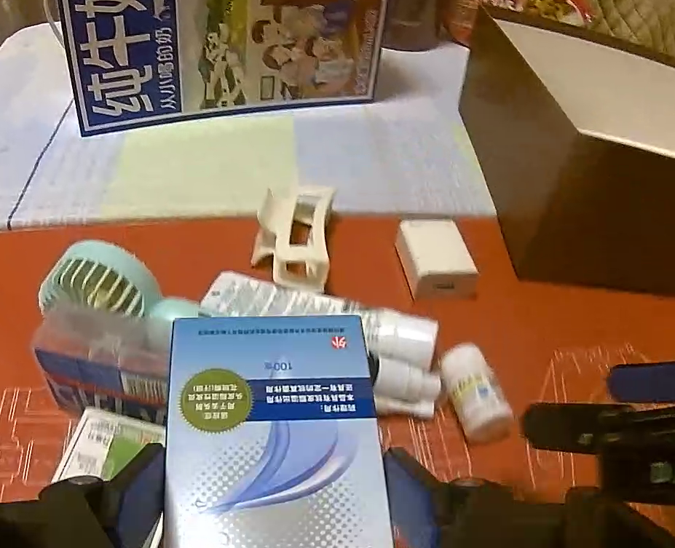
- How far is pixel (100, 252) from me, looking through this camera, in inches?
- about 10.1 in
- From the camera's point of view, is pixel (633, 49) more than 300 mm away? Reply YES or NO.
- YES
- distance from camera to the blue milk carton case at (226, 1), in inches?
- about 15.5 in
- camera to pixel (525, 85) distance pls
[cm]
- about 35.6 cm
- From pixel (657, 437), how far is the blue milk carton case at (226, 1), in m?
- about 0.411 m
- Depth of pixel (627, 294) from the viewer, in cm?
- about 37.5 cm
